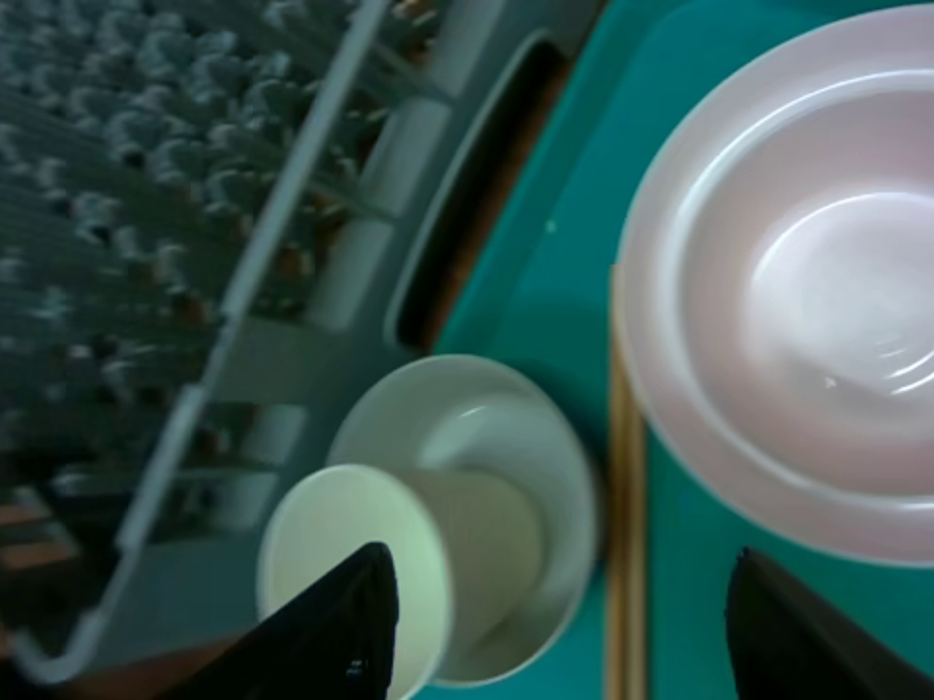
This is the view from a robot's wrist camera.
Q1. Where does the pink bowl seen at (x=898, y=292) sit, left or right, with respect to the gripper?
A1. The pink bowl seen at (x=898, y=292)? right.

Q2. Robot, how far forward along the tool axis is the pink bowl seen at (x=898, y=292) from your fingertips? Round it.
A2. 14cm in the pointing direction.

